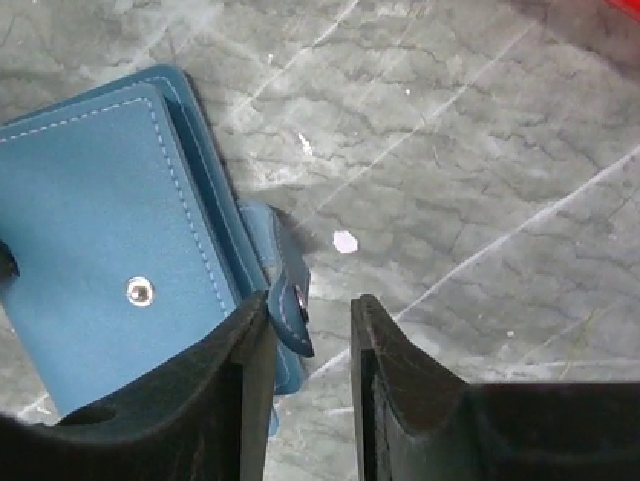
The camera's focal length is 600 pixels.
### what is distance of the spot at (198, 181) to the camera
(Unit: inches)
roughly 6.3 inches

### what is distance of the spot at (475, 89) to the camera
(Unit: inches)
roughly 6.0 inches

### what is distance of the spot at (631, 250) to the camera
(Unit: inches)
roughly 6.4 inches

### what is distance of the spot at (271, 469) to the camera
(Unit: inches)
roughly 8.1 inches

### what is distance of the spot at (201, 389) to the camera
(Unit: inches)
roughly 3.4 inches

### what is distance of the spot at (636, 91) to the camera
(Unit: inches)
roughly 5.8 inches

